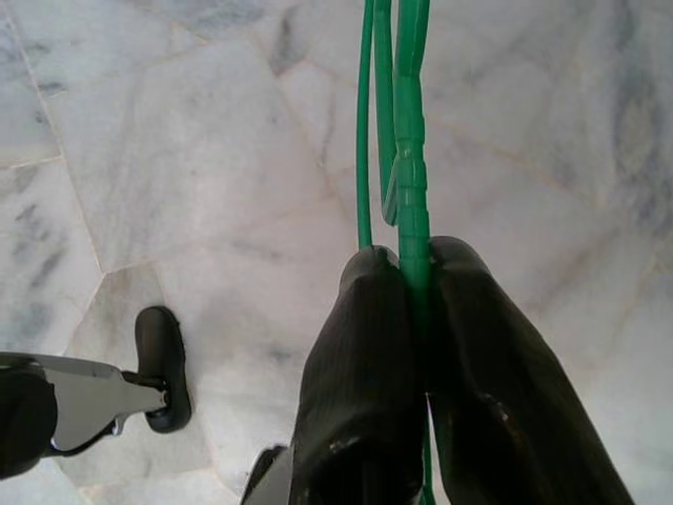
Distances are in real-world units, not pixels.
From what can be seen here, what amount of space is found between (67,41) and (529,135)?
2.559 feet

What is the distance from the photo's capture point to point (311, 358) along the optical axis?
0.069 meters

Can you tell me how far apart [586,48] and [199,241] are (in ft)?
2.256

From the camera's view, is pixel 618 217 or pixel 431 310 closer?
pixel 431 310

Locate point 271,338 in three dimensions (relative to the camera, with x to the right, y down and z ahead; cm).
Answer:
(-10.4, 14.2, 66.7)

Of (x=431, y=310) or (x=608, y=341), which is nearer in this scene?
(x=431, y=310)

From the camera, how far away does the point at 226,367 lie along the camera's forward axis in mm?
666

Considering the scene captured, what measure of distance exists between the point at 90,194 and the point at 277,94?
34.9 cm

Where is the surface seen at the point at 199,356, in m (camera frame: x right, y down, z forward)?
(-0.220, 0.171, 0.671)

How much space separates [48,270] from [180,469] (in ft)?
1.268

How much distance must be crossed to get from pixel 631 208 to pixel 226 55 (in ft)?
2.250

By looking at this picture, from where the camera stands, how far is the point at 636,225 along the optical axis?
0.650m

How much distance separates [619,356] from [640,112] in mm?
378

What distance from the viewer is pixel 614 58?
0.670 metres

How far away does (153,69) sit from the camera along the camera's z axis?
70.7cm

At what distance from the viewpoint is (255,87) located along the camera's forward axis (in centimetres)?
69.3

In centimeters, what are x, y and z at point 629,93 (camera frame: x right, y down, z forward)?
(45.4, -24.1, 66.4)

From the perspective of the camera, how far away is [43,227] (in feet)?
2.302

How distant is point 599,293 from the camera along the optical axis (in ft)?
2.131

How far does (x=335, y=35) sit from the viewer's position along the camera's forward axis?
2.263 feet
